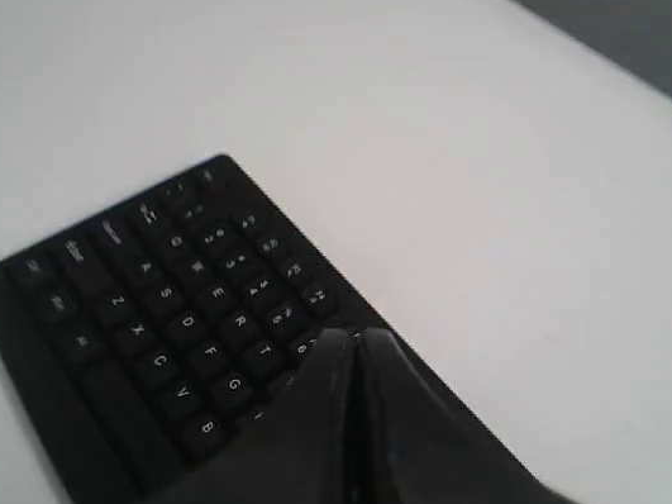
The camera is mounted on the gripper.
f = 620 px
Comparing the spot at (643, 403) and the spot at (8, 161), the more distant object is the spot at (8, 161).
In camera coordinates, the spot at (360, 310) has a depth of 29.5 centimeters.
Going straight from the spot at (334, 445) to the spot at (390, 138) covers 33.3 centimeters.
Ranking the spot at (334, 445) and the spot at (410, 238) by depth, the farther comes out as the spot at (410, 238).
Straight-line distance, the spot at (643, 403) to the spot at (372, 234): 15.7 centimeters.
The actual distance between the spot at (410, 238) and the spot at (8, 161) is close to 22.8 centimeters.
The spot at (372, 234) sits 34.6 centimeters from the camera.
